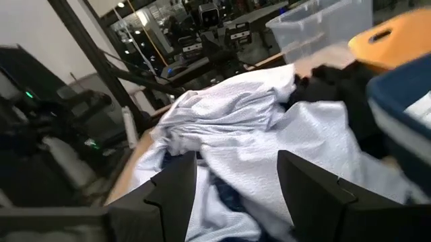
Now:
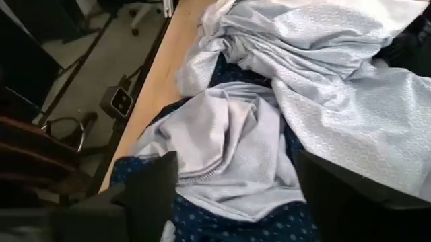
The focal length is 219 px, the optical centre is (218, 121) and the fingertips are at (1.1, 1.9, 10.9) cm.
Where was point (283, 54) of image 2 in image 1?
[205, 127]
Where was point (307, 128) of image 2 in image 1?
[233, 171]
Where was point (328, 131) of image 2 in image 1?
[250, 164]
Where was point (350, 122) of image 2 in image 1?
[268, 151]
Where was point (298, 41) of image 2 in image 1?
[213, 114]
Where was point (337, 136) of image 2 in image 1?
[259, 165]
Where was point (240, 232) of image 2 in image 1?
out of view
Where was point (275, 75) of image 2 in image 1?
[201, 143]
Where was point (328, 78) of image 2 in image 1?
[249, 132]
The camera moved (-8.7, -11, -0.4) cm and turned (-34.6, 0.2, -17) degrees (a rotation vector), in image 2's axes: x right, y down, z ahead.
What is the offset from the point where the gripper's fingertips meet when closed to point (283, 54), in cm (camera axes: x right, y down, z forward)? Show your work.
In image 1: (205, 127)
Lens distortion: small
Without the rotation = (205, 127) rotated by (34.6, -0.2, 17) degrees = (223, -25)
Disparity in y = -25 - 54 = -79 px
Pixels from centre = -25 - 121 = -146 px
Depth = (focal length * move down - pixels from centre * move ahead) / disparity = (219 * (-11) - (-146) * (-0.4)) / (-79) = (-2409 - 58.4) / (-79) = -2467.4 / (-79) = 31.2 cm
Right of the camera = (x - centre x) * depth / focal length = (283 - 218) * 31.2 / 219 = 9.3 cm
Down from the camera = (y - centre y) * depth / focal length = (54 - 121) * 31.2 / 219 = -9.5 cm
From the fingertips = (right, down, depth) - fingertips = (9.3, -9.5, 31.2) - (1.1, 1.9, 10.9) = (8.2, -11.4, 20.3) cm
Would the fingertips close on that exact spot? no
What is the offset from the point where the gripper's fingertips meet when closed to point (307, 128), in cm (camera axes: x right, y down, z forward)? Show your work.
In image 1: (233, 171)
Lens distortion: small
Without the rotation = (233, 171) rotated by (34.6, -0.2, 17) degrees = (238, 38)
Disparity in y = 38 - 128 = -90 px
Pixels from centre = 38 - 121 = -83 px
Depth = (focal length * move down - pixels from centre * move ahead) / disparity = (219 * (-11) - (-83) * (-0.4)) / (-90) = (-2409 - 33.2) / (-90) = -2442.2 / (-90) = 27.1 cm
Right of the camera = (x - centre x) * depth / focal length = (307 - 218) * 27.1 / 219 = 11.0 cm
Down from the camera = (y - centre y) * depth / focal length = (128 - 121) * 27.1 / 219 = 0.9 cm
From the fingertips = (right, down, depth) - fingertips = (11.0, 0.9, 27.1) - (1.1, 1.9, 10.9) = (9.9, -1.0, 16.2) cm
Would the fingertips close on that exact spot? no
